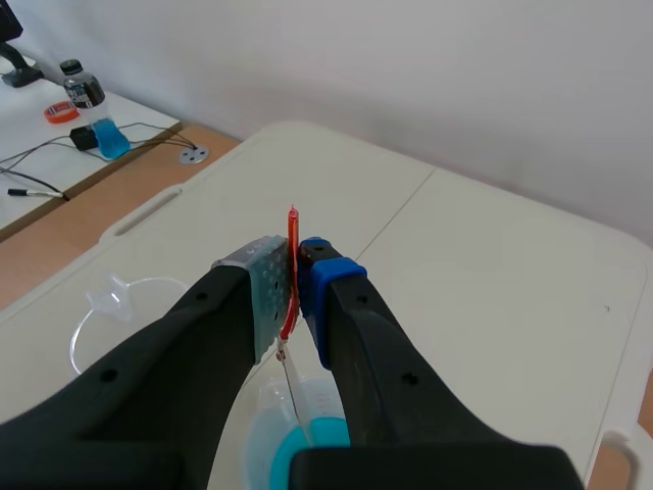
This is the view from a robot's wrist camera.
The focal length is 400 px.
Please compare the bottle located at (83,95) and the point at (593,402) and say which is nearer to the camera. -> The point at (593,402) is the nearer one.
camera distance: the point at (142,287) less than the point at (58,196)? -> Yes
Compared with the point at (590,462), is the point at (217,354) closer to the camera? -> Yes
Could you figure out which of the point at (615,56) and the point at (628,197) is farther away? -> The point at (628,197) is the farther one.
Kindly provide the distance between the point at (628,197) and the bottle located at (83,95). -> Estimated: 40.5 inches.
